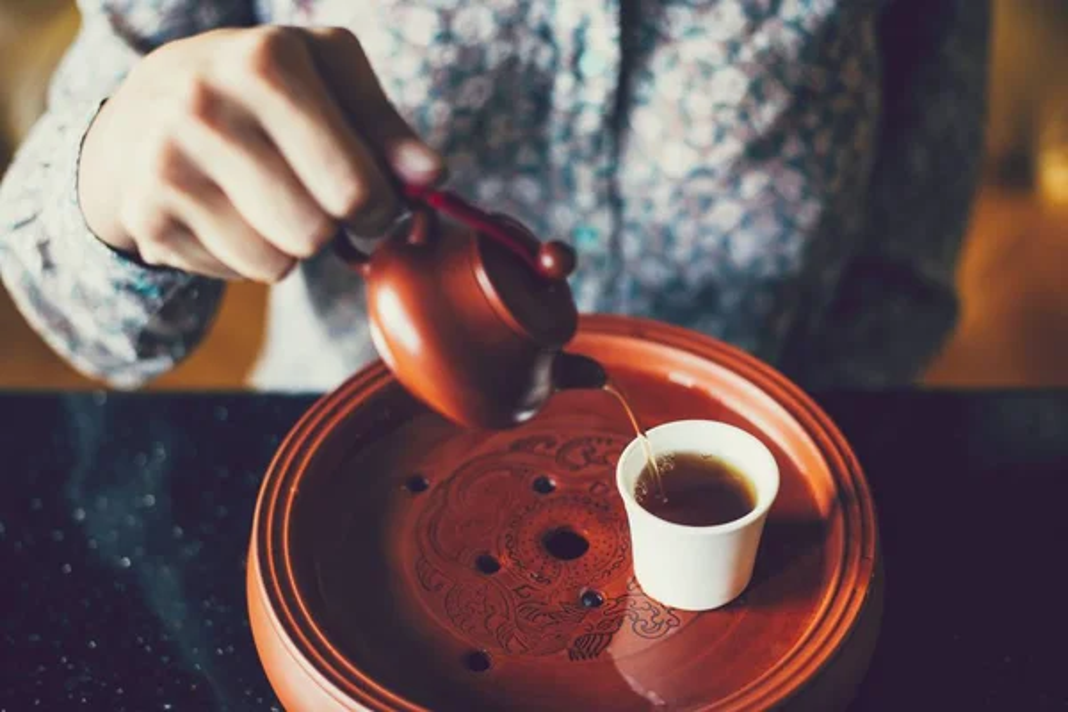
For the clay teapot, the width is 73 mm.
In this image, the depth of the clay teapot is roughly 512 mm.
